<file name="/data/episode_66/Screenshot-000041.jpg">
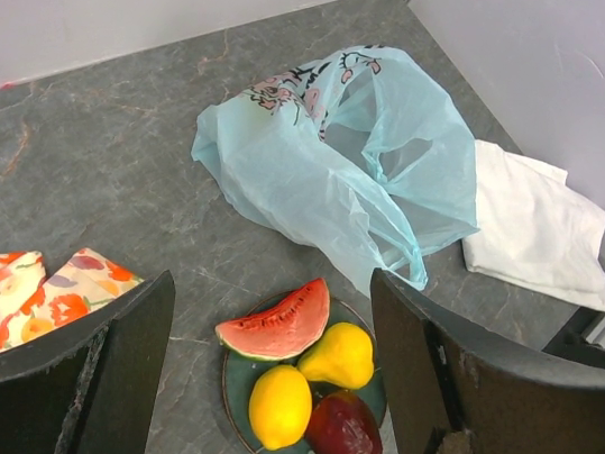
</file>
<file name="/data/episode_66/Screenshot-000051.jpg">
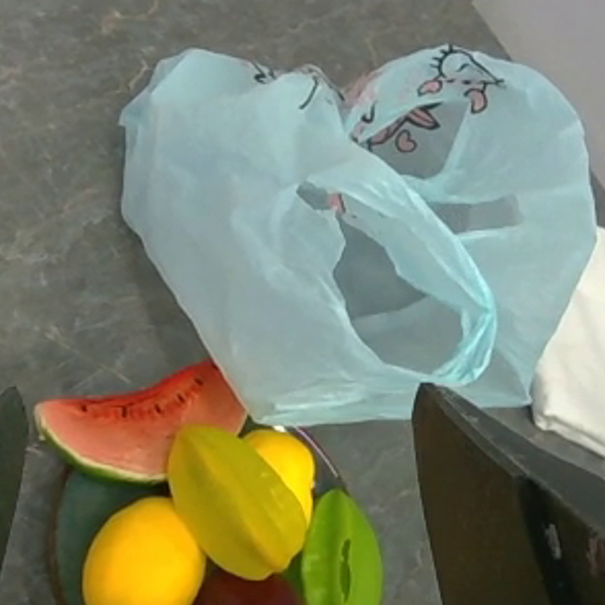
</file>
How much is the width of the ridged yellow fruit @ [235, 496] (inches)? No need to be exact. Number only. 2
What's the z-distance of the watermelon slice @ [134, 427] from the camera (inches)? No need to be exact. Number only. 20
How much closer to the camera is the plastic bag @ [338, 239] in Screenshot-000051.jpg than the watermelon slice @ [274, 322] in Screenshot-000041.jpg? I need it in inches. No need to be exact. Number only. 3
